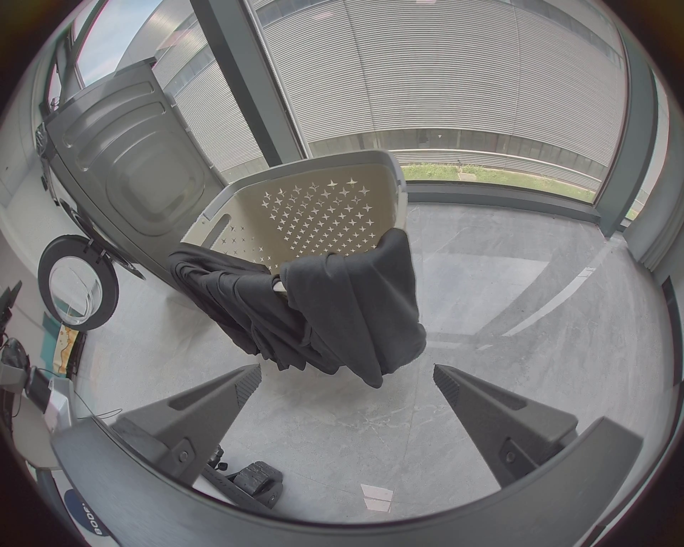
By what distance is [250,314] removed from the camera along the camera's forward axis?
234mm

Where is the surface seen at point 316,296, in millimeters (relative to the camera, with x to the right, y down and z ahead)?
(-22, 20, 161)

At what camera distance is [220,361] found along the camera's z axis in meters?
0.52

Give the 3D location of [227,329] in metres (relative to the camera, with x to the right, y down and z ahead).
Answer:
(-0.214, 0.105, 0.304)

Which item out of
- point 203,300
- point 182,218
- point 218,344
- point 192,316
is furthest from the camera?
point 192,316

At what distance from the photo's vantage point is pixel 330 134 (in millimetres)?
612

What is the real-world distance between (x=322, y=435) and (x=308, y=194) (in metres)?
0.55

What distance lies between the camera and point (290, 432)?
0.36 meters

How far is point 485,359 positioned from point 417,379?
0.17m

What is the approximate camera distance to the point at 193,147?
41.9 cm

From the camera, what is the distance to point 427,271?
52.4 cm

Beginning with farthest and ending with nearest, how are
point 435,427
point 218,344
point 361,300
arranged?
point 218,344 → point 435,427 → point 361,300

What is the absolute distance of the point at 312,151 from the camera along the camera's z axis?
68.6 cm

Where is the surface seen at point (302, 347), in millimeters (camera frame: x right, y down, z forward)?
(-62, 118, 282)

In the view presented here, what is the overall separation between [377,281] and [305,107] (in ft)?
2.45

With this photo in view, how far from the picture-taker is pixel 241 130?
0.62m

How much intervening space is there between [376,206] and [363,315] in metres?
0.26

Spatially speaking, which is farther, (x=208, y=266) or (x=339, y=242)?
(x=339, y=242)

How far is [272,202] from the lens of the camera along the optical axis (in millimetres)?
412

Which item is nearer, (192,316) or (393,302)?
(393,302)

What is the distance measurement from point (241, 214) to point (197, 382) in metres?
0.59

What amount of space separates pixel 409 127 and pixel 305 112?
0.39 metres

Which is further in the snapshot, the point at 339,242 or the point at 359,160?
the point at 339,242
